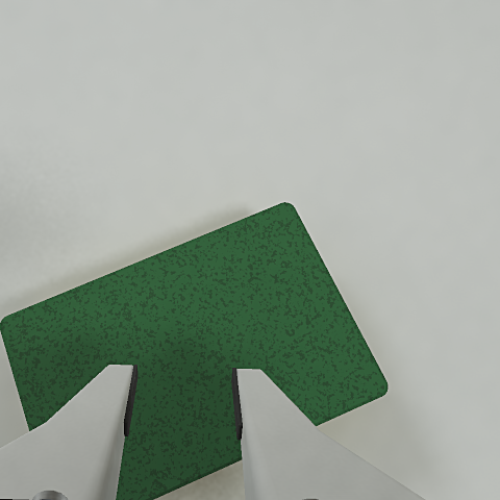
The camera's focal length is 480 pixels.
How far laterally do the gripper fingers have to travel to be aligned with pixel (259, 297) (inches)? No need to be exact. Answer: right 1 in
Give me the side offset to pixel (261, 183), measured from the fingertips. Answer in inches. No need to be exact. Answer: right 1 in
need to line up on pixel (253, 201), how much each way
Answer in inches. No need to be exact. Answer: right 1 in / up 0 in
